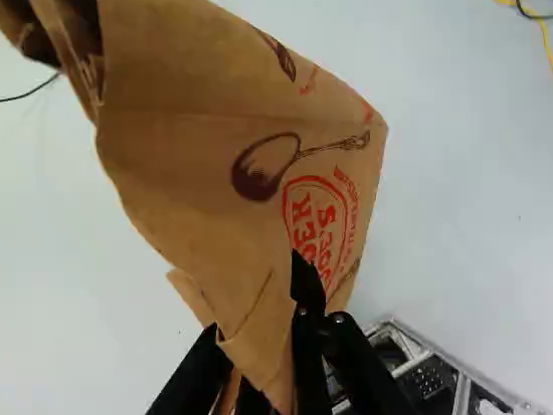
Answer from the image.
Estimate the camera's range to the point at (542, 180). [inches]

The depth is 31.5 in.

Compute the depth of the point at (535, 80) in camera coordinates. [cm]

It's 88.5 cm away.

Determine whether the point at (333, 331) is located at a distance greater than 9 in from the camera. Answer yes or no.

No

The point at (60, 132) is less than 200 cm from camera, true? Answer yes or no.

Yes

